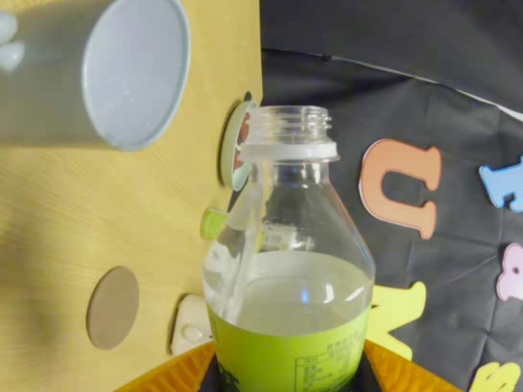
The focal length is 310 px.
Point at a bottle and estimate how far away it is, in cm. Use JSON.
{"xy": [290, 263], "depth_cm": 9.2}
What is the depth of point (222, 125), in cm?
49.6
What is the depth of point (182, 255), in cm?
43.1
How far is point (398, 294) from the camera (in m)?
0.773
